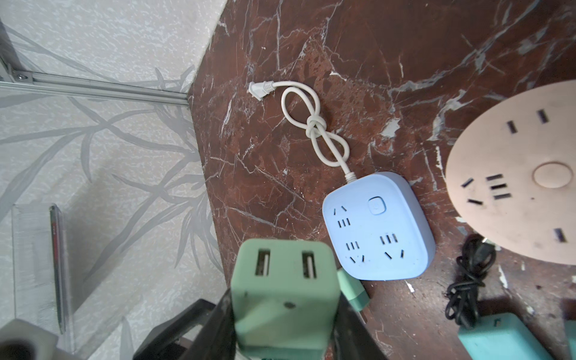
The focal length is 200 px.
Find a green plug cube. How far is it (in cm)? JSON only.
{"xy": [285, 288], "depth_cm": 7.1}
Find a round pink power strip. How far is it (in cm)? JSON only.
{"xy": [511, 166], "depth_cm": 13.3}
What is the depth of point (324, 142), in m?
0.28
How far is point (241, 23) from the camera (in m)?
0.39
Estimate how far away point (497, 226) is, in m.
0.14
